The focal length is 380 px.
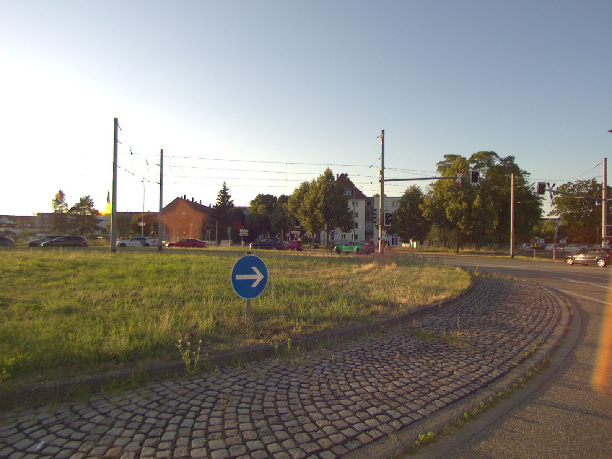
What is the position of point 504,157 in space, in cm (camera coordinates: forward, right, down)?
(5193, 2672, -930)

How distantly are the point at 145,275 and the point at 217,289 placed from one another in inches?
113

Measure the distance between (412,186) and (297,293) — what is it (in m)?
57.5

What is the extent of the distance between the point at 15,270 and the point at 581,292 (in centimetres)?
1559

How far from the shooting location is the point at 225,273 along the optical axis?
4944mm

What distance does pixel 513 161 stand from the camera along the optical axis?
5164 centimetres

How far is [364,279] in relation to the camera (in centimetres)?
1068

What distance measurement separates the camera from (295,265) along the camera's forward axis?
14618 millimetres

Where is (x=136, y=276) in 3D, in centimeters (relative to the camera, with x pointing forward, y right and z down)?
(905, -414, 110)

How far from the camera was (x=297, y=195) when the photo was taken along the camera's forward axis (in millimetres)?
69143

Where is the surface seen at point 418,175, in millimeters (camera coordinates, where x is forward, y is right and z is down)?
(27496, 8073, -3721)

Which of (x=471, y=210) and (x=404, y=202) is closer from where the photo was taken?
(x=471, y=210)

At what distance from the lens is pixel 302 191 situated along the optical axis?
195ft

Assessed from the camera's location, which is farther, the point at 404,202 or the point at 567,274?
the point at 404,202

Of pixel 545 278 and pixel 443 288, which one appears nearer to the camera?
pixel 443 288

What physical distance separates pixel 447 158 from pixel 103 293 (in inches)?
2099

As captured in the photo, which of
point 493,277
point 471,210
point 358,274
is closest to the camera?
point 358,274

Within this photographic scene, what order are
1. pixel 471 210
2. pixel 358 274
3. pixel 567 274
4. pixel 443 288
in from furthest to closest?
pixel 471 210
pixel 567 274
pixel 358 274
pixel 443 288

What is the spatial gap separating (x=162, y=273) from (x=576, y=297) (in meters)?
10.6

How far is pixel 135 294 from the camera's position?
677 centimetres

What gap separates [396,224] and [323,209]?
12.5m

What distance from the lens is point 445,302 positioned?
26.0 ft

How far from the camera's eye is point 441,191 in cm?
4798
